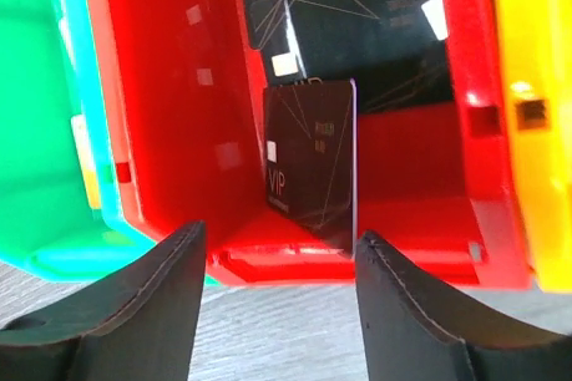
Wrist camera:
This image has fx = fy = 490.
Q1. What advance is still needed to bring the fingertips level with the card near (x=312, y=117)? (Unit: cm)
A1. 5.2 cm.

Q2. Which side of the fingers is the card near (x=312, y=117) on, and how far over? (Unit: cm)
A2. 1.2 cm right.

